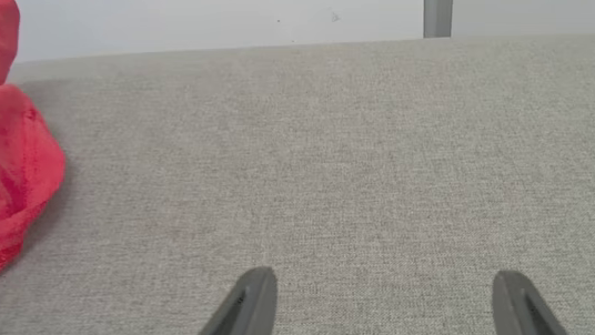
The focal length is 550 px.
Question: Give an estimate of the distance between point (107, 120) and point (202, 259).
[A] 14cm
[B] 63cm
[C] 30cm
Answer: A

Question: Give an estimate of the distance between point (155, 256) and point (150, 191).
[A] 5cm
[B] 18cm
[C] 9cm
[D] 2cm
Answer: A

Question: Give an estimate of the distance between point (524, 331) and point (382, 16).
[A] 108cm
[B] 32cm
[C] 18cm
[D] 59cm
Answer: D

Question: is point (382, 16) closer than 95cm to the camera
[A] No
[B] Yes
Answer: B

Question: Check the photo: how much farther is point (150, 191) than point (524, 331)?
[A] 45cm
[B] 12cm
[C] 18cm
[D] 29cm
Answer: C

